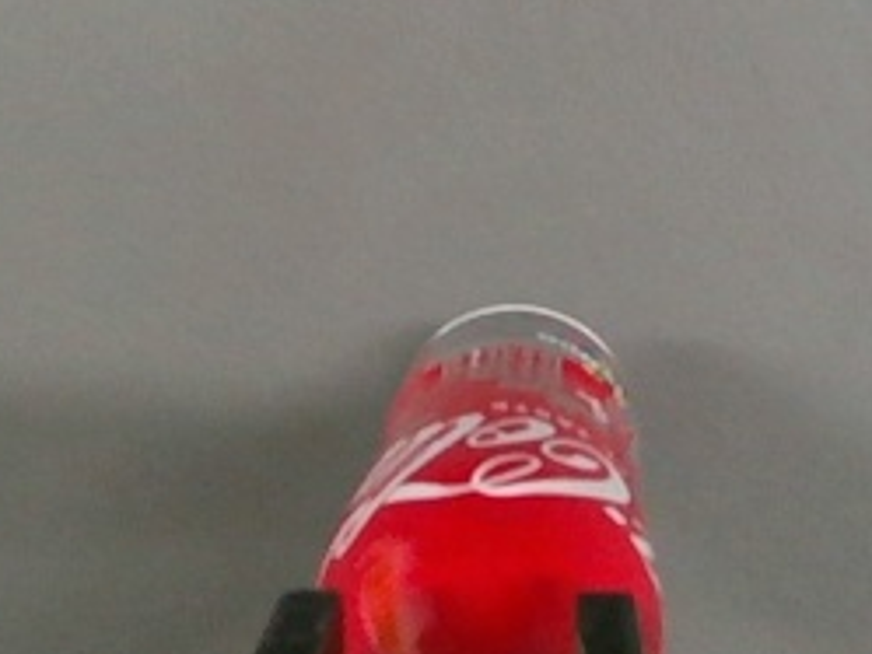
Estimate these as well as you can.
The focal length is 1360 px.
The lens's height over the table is 35.1cm.
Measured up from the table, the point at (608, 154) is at 0.0cm.
